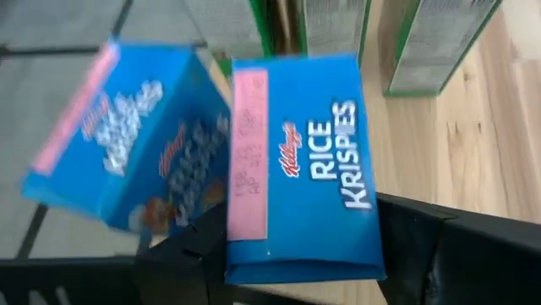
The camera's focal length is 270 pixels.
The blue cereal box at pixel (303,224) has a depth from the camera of 7.4 centimeters.
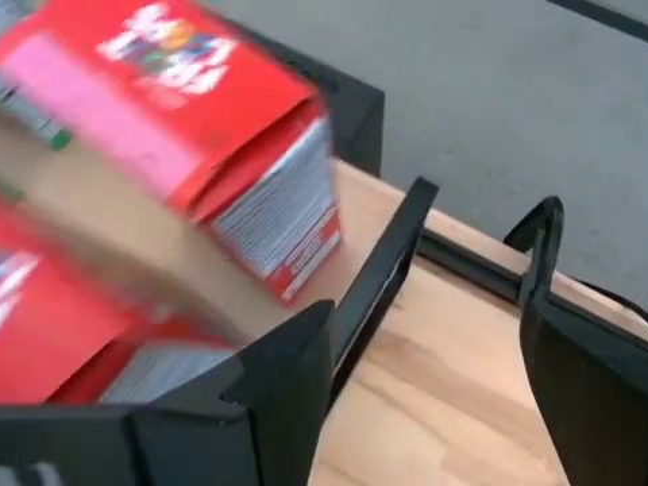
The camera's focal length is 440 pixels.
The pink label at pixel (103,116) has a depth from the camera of 9.5 centimeters.
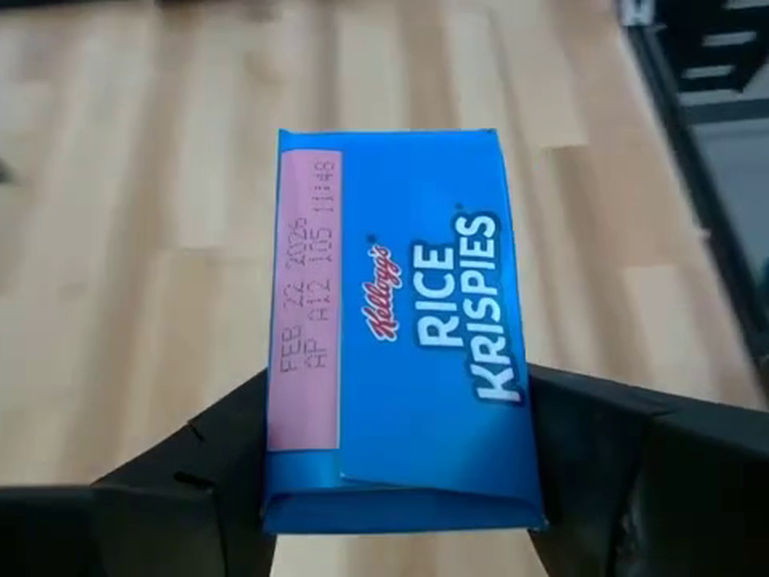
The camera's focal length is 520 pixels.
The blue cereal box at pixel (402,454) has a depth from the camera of 7.3 centimeters.
